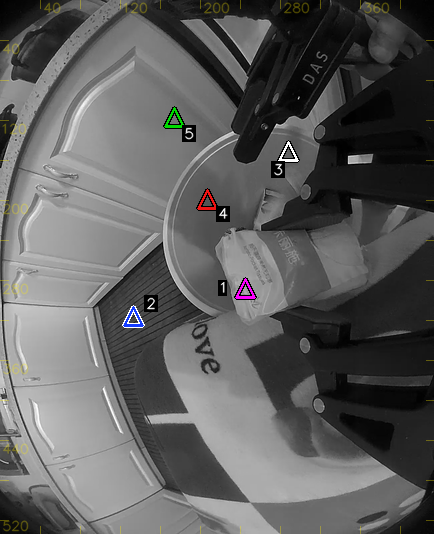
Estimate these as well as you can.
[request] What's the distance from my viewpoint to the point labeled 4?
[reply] 13.2 inches
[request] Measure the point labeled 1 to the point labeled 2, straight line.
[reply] 41.2 inches
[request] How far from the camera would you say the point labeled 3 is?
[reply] 10.0 inches
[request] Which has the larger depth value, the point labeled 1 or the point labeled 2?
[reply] the point labeled 2
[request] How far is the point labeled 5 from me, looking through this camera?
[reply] 15.3 inches
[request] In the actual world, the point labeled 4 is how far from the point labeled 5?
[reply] 10.5 inches
